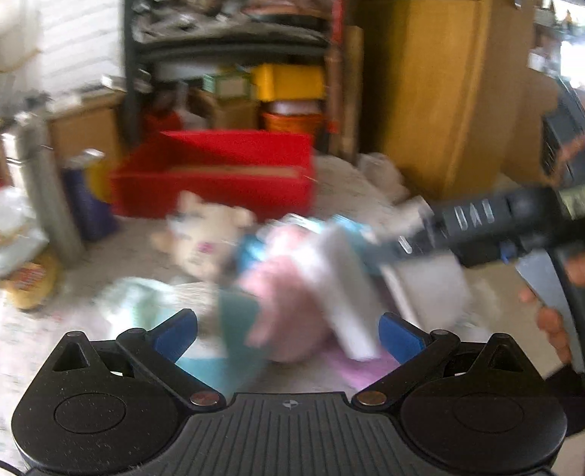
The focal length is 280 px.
Camera-to-point column 467, row 52 range? Roughly is fine.
=> 498 mm
Camera-to-red box seen at column 215, row 179 range? Roughly is fine.
=> 327 mm
Camera-to-dark shelf seen at column 230, row 50 range? Roughly is fine.
=> 588 mm
Camera-to-foam block seen at column 344, row 297 range? Roughly is fine.
=> 181 mm
Camera-to-wooden cabinet seen at column 435, row 88 range? Roughly is fine.
=> 644 mm
Camera-to-point column 293, row 44 range? Roughly is fine.
=> 622 mm
What's the z-distance of point column 207, row 245 from the camera? Roughly is fine.
=> 261 mm
Which is the more faraway one, point column 49, row 239 or point column 470, row 179?
=> point column 470, row 179
